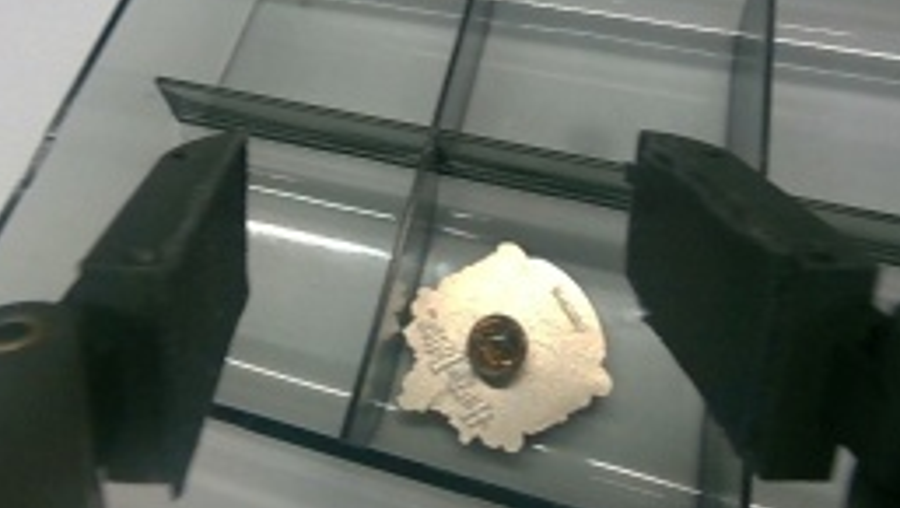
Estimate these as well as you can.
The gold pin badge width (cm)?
4 cm
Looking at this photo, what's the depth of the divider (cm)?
15 cm
